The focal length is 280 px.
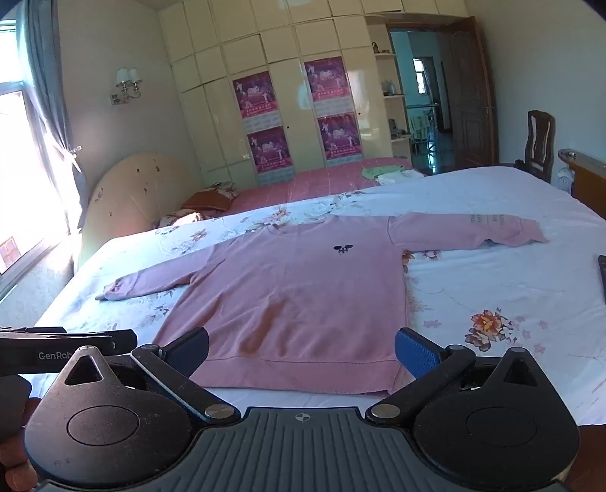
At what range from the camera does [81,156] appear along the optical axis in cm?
122.3

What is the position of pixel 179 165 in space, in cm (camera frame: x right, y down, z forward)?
(-116.7, -90.9, 239.3)

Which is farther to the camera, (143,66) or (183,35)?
(183,35)

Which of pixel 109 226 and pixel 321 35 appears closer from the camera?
pixel 109 226

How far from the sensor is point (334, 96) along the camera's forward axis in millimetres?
2562

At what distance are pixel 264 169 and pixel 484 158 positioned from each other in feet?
8.593

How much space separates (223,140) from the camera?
2795mm

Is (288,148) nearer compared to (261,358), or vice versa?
(261,358)

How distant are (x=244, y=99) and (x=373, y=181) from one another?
176.5 cm

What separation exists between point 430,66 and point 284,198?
14.464ft

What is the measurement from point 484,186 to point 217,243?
2.907ft

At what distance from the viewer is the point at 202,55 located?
7.409 ft

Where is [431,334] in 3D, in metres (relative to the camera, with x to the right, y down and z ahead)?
(0.194, 0.111, 0.387)

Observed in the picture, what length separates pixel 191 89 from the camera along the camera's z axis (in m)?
2.457

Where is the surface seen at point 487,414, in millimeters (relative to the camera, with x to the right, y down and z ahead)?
(42, 35, 47)

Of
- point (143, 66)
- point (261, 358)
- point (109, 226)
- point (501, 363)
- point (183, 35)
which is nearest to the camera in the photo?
point (501, 363)

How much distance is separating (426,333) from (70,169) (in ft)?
5.592

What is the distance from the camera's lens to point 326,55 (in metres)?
2.320

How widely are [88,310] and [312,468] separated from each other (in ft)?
3.017

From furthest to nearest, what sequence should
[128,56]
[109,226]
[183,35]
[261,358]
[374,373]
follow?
[183,35], [128,56], [109,226], [261,358], [374,373]

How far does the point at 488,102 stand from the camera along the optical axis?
2242 millimetres

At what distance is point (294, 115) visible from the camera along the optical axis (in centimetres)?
266.9

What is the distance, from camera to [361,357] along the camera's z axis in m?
0.381
